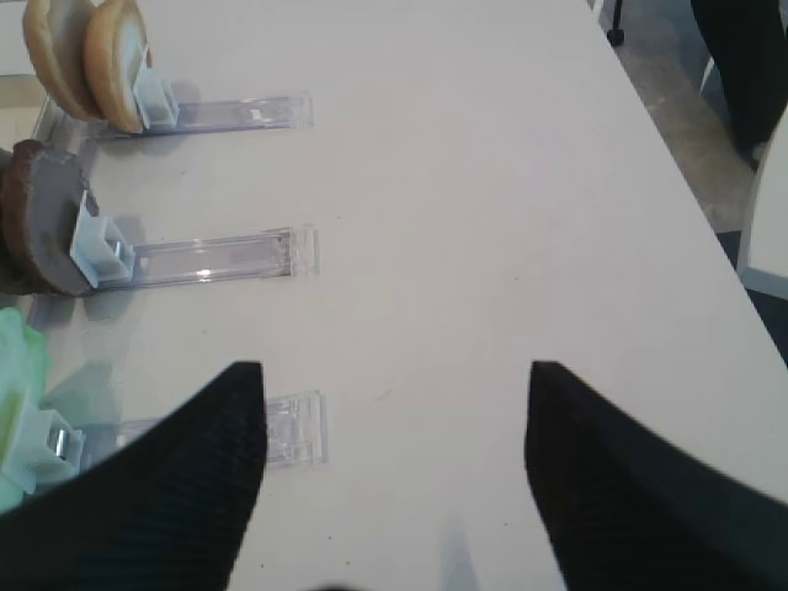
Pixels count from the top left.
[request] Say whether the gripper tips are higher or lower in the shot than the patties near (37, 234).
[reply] Lower.
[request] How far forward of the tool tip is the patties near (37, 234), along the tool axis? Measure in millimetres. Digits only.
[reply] 203
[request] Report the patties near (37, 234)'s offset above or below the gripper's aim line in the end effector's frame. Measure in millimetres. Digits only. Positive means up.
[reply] -29
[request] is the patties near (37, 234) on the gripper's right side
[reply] Nope.
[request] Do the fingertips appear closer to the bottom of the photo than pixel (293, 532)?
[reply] Nope.
